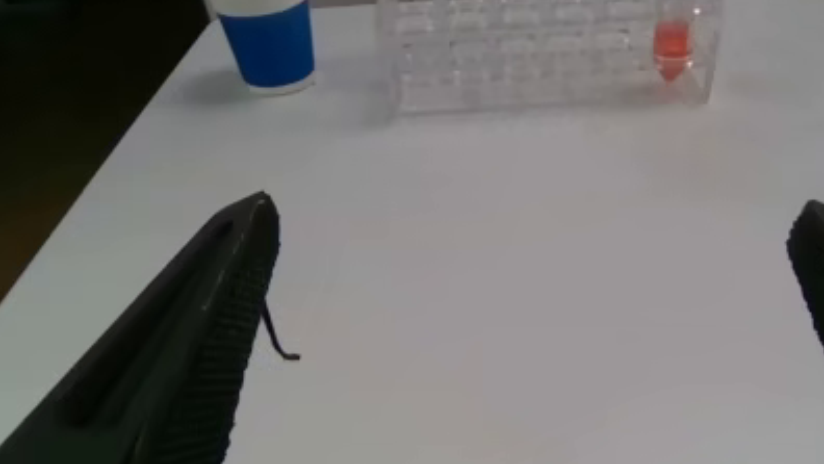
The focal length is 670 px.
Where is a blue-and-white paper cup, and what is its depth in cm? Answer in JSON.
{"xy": [263, 9], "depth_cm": 48.9}
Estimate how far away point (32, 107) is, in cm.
227.5
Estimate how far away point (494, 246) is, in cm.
37.9
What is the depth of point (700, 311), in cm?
33.3
